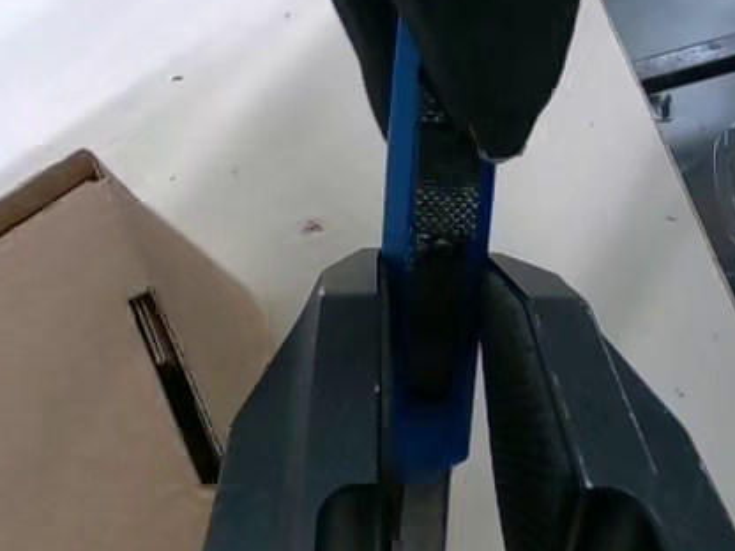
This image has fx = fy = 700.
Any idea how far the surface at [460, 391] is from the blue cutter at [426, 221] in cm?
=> 2.4
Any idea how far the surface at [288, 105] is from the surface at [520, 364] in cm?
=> 16.9
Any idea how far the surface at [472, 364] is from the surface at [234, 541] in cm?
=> 4.5
